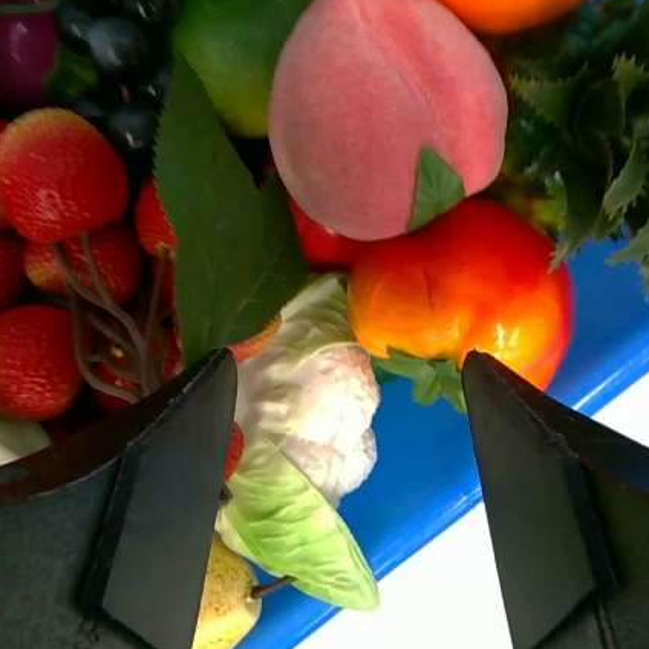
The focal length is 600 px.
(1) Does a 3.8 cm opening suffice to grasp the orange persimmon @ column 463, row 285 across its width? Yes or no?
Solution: no
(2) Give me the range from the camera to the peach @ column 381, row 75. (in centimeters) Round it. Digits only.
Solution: 17
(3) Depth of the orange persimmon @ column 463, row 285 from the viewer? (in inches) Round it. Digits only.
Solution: 7
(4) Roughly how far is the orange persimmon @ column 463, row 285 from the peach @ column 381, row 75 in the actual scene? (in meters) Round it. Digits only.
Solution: 0.07
